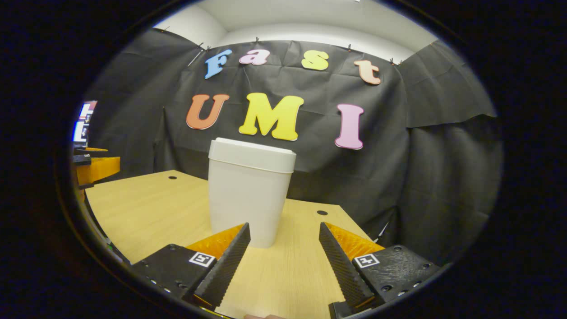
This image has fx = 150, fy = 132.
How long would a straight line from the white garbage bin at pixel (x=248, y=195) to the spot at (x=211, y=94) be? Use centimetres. 92.3 cm
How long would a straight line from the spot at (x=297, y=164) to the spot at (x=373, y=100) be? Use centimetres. 66.6 cm
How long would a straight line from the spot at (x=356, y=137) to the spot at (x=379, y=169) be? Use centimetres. 26.7 cm
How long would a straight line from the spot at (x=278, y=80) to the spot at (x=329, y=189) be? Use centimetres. 83.3 cm
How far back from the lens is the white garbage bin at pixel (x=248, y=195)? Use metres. 0.298 m
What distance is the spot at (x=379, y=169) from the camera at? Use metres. 0.723 m
